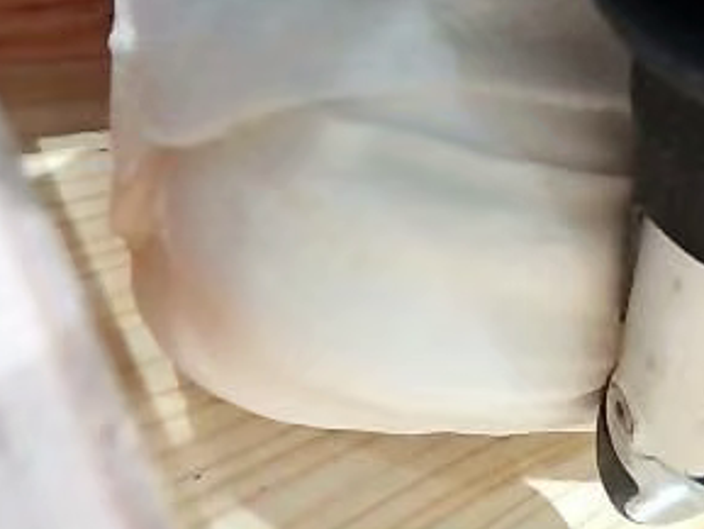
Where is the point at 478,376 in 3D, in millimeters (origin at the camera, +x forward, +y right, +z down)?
(88, 15, 13)

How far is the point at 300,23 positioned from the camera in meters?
0.090

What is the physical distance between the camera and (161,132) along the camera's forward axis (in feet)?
0.341

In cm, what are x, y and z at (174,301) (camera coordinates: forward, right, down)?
(11.2, -2.4, 0.5)

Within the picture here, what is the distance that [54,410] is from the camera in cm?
7.2

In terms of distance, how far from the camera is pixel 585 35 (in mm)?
78

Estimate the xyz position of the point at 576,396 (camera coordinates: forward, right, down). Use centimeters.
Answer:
(8.7, 2.7, 1.6)

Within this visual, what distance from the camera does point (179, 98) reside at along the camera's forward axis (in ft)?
0.329

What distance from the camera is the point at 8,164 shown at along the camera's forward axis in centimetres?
8.6

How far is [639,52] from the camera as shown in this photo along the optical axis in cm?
6.2

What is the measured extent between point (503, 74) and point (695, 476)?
0.049 metres

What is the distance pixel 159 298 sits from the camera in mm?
116

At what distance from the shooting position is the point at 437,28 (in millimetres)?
82
